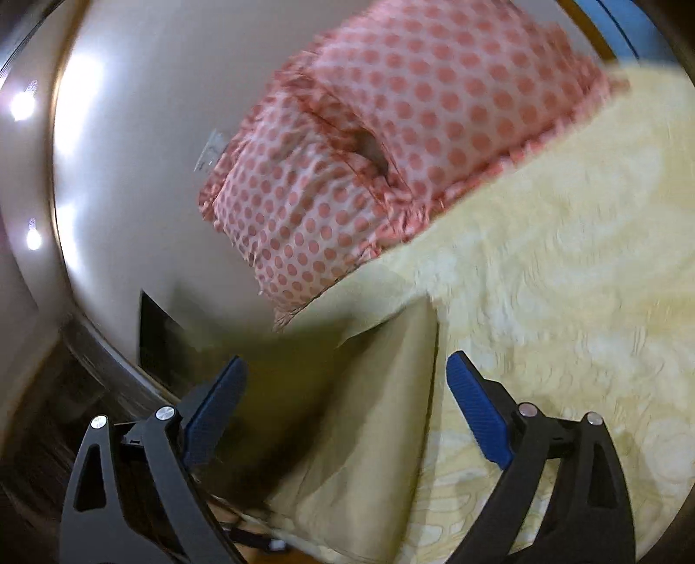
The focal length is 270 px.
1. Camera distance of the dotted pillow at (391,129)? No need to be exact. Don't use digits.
fifteen inches
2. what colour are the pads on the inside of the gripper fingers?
The finger pads are blue.
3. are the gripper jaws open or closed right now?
The gripper jaws are open.
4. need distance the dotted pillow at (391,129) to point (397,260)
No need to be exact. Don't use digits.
nine inches
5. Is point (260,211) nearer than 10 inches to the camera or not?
no
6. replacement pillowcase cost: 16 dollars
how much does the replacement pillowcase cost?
16 dollars
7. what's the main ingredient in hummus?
Chickpeas
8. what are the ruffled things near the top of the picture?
They are pillows with a polka dot pattern.
